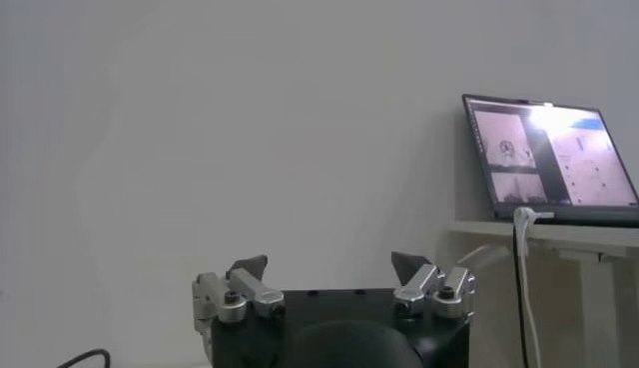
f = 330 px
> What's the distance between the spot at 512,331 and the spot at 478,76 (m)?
About 0.573 m
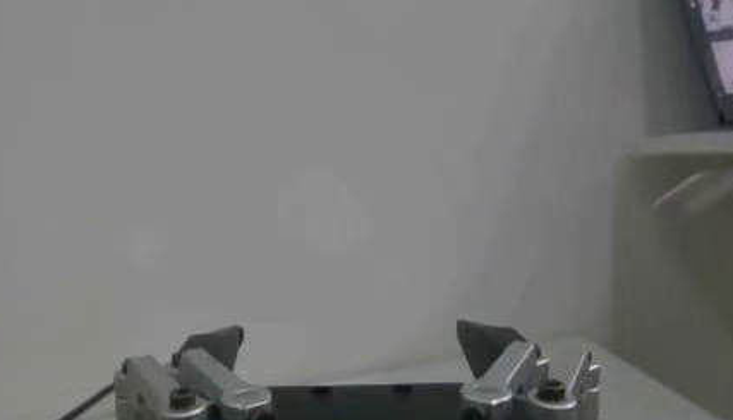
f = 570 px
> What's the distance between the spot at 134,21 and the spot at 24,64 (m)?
About 0.118 m
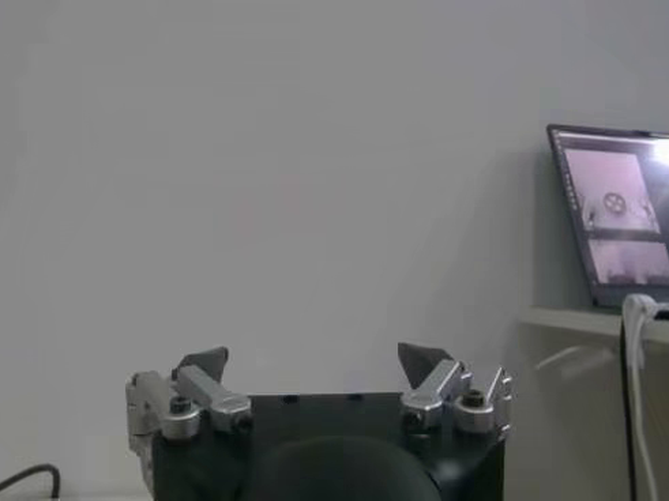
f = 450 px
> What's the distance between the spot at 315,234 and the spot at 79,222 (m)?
About 0.299 m
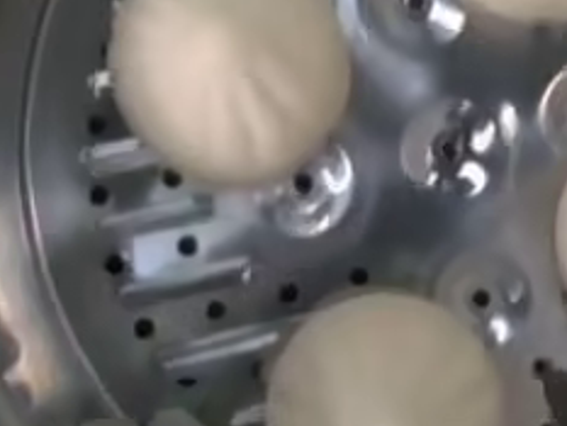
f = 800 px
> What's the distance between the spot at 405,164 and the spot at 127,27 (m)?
About 0.098 m
